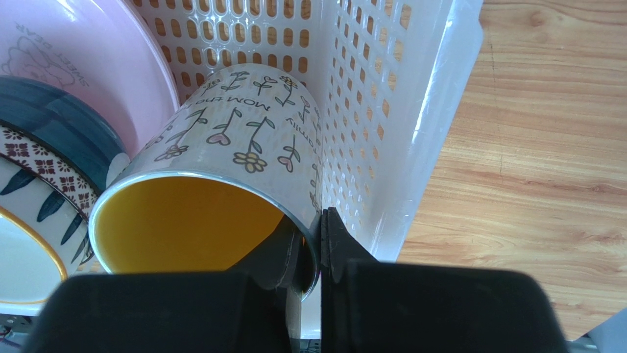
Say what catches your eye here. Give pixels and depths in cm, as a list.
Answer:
- white mug (243, 139): 11.7 cm
- dark-patterned bowl (51, 139): 16.0 cm

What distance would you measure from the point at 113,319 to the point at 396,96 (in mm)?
103

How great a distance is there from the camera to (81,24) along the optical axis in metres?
0.18

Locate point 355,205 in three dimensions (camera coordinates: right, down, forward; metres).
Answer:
(0.024, 0.015, 0.165)

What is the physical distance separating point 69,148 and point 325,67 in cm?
14.8

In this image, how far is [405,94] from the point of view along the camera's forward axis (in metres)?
0.10

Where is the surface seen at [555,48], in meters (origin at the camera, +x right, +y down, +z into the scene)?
(0.144, -0.074, 0.183)

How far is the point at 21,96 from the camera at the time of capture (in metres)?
0.17

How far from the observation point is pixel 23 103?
16.2 centimetres

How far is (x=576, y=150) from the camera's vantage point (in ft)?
0.75

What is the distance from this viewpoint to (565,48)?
18.3 cm

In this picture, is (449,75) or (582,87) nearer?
(449,75)

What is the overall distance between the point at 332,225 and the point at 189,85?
150mm

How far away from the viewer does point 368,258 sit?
0.08 meters

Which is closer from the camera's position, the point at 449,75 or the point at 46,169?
the point at 449,75

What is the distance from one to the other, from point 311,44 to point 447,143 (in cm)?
12.2

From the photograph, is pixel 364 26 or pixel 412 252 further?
pixel 412 252

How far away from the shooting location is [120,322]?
1.23 inches
